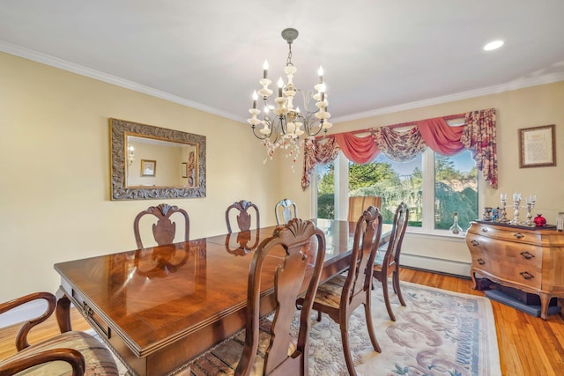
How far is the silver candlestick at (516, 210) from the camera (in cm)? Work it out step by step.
Edges: (517, 192), (515, 224)
Actual size ~ 34.5 cm
Size in pixels = sqrt((517 - 515)**2 + (224 - 192)**2) = 32 px
Focal length ~ 240 px
Distance from the camera = focal length * actual size / size in pixels = 240 * 34.5 / 32 = 258.8 cm
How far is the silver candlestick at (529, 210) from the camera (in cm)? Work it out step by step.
Edges: (531, 194), (528, 225)
Actual size ~ 32.7 cm
Size in pixels = sqrt((531 - 528)**2 + (225 - 194)**2) = 31 px
Distance from the camera = focal length * actual size / size in pixels = 240 * 32.7 / 31 = 253.2 cm
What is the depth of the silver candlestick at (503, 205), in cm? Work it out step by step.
Edges: (503, 193), (503, 222)
Actual size ~ 33.3 cm
Size in pixels = 222 - 193 = 29 px
Distance from the camera = focal length * actual size / size in pixels = 240 * 33.3 / 29 = 275.6 cm
